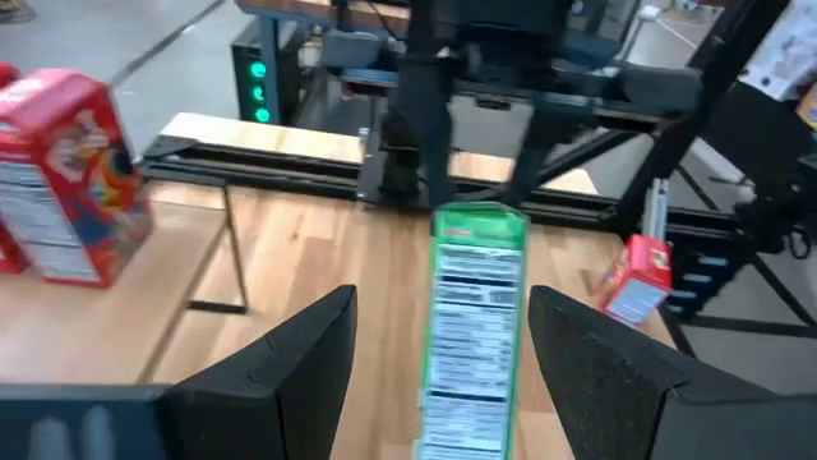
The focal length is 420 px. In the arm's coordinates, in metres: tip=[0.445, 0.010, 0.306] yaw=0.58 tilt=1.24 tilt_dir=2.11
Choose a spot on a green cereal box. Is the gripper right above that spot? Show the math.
Green cereal box: pixel (475, 318)
Where the gripper would land: below the image
Gap right in the image ≈ 0.024 m
Gap up in the image ≈ 0.042 m
Image right, in the arm's axes = (cos(yaw), sin(yaw)) = (cos(0.58), sin(0.58)) = (0.836, 0.548)
Image up, in the arm's axes = (-sin(yaw), cos(yaw)) = (-0.548, 0.836)
Move = gap right * image right + gap up * image up = 0.024 * (0.836, 0.548) + 0.042 * (-0.548, 0.836) = (-0.003, 0.048) m
New position = tip + move = (0.445, 0.010) + (-0.003, 0.048) = (0.442, 0.058) m
Length of the move = sqrt((-0.003)^2 + 0.048^2) = 0.048 m
Lined up (within 0.02 m)? 0.048 >= 0.02, so no
